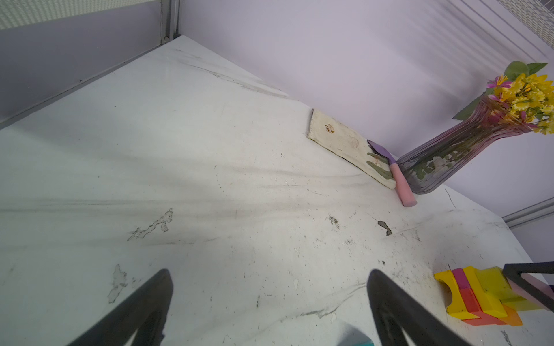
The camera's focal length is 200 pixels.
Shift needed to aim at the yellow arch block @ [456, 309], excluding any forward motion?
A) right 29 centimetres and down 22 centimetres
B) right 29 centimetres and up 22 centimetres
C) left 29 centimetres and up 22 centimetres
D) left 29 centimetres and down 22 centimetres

A

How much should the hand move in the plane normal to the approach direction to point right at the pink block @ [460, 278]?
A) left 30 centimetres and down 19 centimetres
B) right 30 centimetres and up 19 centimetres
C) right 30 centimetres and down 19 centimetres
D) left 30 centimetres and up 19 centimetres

C

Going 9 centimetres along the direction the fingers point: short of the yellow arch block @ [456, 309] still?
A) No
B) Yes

B

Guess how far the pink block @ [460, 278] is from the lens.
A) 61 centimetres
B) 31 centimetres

B

